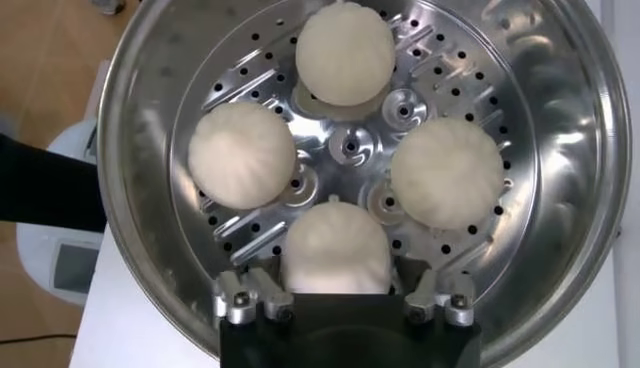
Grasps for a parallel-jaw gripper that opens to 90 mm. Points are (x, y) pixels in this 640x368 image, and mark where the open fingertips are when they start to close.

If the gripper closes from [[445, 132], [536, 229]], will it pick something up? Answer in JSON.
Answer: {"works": false, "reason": "finger_hits_object"}

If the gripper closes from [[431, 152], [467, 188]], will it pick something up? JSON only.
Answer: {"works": false, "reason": "too_narrow"}

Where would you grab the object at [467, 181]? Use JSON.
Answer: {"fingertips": [[403, 125], [486, 228]]}

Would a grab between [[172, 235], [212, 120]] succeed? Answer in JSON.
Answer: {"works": false, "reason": "slips"}

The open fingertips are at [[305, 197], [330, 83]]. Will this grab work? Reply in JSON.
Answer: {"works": false, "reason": "misses"}

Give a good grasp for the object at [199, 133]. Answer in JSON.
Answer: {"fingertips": [[204, 205], [286, 112]]}

